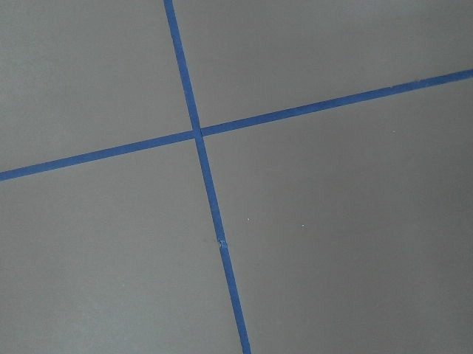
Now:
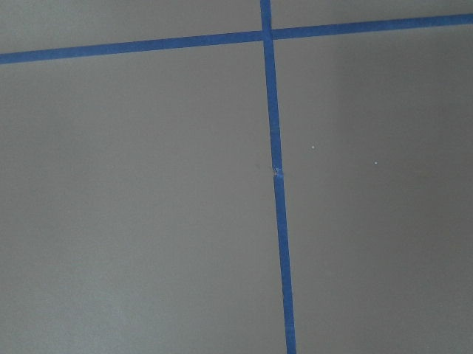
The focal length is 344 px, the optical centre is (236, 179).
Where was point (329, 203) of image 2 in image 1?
[270, 264]
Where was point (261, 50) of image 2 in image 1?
[194, 146]
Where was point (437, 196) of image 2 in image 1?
[359, 246]
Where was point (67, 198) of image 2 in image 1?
[48, 288]
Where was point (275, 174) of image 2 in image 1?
[220, 245]
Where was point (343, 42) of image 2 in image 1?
[260, 131]
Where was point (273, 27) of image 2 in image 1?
[201, 126]
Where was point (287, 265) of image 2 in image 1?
[242, 320]
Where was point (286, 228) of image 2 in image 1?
[236, 290]
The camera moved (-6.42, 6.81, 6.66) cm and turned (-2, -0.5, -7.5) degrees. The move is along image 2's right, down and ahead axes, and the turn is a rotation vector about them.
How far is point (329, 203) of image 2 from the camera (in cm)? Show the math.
Match in image 1: (270, 264)
Lens distortion: small
Without the rotation = (270, 264) rotated by (2, 0.5, 7.5) degrees = (262, 255)
Shift in x = 262 − 329 = -67 px
Pixels from centre = 262 − 236 = 26 px
Depth = (focal length × move right − pixels from centre × move ahead) ÷ shift = (344 × (-6.42) − 26 × 6.66) ÷ (-67) = (-2208.48 − 173.16) ÷ (-67) = -2381.64 ÷ (-67) = 35.5 cm
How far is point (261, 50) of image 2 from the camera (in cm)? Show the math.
Match in image 1: (194, 146)
Lens distortion: small
Without the rotation = (194, 146) rotated by (2, 0.5, 7.5) degrees = (202, 129)
Shift in y = 129 − 50 = 79 px
Pixels from centre = 129 − 179 = -50 px
Depth = (focal length × move down − pixels from centre × move ahead) ÷ shift = (344 × 6.81 − (-50) × 6.66) ÷ 79 = (2342.64 − (-333)) ÷ 79 = 2675.64 ÷ 79 = 33.9 cm
